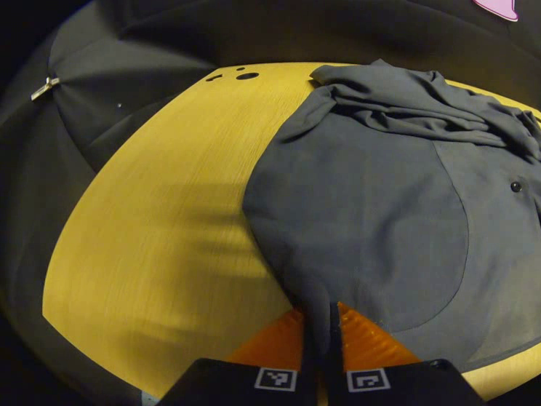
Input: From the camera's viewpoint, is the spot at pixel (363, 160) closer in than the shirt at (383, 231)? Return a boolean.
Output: False
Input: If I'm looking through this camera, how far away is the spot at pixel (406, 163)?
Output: The spot at pixel (406, 163) sits about 21.0 cm away.
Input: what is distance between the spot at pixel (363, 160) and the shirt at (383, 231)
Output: The distance is about 9.8 cm.
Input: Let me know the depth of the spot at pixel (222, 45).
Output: I'd say 48.6 cm.
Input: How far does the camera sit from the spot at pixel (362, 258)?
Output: The spot at pixel (362, 258) sits about 14.9 cm away.
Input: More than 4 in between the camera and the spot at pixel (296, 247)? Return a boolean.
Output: True
